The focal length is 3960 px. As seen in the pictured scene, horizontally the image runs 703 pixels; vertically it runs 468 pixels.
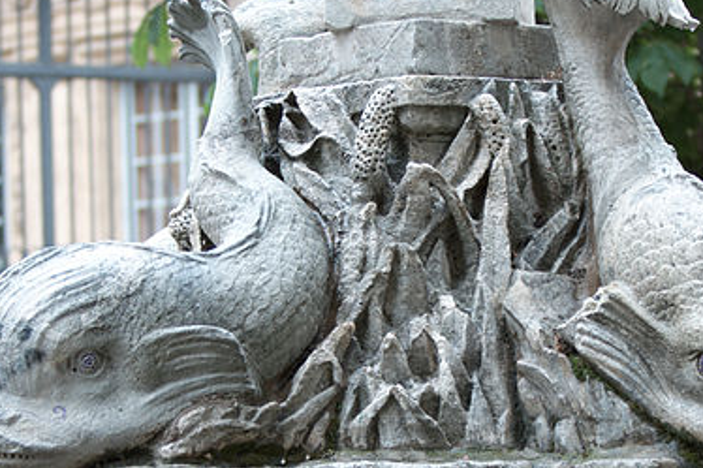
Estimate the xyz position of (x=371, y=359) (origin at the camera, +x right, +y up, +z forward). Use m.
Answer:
(0.04, -0.25, 7.71)

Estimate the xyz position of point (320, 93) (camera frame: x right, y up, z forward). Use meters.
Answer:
(-0.06, 0.29, 8.29)

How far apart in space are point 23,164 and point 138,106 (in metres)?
3.67

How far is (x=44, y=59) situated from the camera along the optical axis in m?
22.0

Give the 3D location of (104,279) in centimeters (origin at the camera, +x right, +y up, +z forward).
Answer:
(-46, -8, 733)

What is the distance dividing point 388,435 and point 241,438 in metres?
0.28

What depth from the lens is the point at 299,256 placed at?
7.75 metres

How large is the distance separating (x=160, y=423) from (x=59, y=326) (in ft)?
0.93

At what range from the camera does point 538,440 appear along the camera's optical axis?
294 inches

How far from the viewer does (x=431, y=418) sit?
7446 mm

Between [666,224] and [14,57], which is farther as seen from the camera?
[14,57]

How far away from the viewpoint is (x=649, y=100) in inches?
509

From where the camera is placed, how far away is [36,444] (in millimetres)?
7186

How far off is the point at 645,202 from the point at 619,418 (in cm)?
45

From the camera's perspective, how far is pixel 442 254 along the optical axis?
8001 millimetres

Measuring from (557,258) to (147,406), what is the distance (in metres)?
1.07

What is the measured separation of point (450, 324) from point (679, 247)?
59 centimetres

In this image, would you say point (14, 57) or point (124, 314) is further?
point (14, 57)

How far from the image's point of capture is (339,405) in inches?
298

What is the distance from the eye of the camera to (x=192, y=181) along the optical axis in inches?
322
